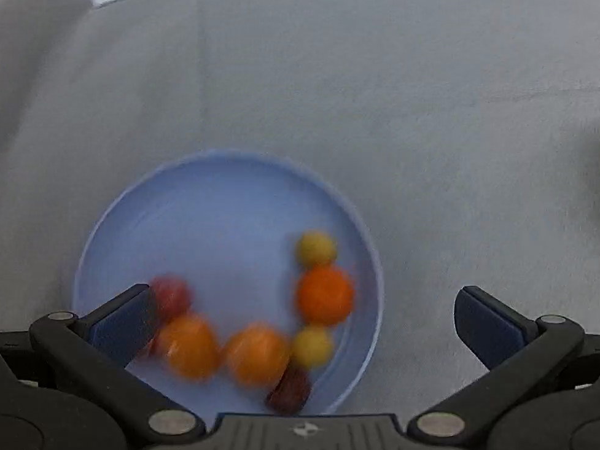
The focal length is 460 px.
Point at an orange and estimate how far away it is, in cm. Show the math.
Pixel: (324, 291)
Edges: (324, 266), (324, 325)
Apparent span = 325 - 266 = 59 px
True span ≈ 3.7 cm
Distance from the camera = focal length · true span / apparent span = 460 · 3.7 / 59 = 28.8 cm
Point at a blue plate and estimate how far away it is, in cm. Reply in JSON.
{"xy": [222, 222], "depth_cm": 31.2}
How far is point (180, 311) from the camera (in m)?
0.27
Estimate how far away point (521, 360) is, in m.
0.08
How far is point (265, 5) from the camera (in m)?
0.43
